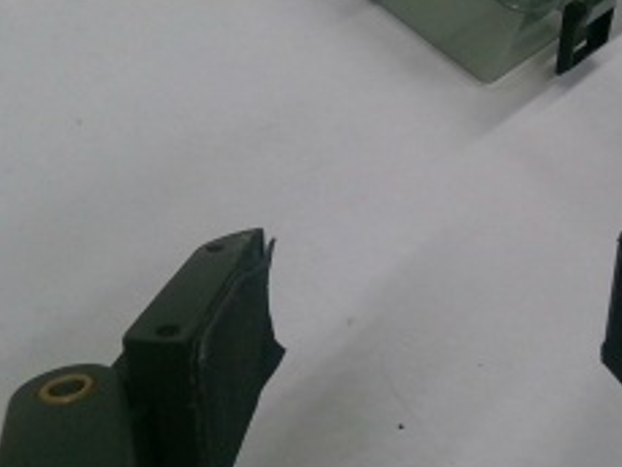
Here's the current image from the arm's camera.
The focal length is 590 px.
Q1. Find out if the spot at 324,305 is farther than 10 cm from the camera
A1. Yes.

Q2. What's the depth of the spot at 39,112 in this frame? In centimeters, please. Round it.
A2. The depth is 18 cm.

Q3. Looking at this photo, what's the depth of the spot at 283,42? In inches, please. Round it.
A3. About 8 in from the camera.

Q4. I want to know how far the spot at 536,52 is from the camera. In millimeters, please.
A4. About 202 mm from the camera.

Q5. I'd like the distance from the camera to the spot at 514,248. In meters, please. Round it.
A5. About 0.16 m from the camera.

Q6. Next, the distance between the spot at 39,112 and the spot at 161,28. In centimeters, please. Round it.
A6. Somewhere around 5 cm.

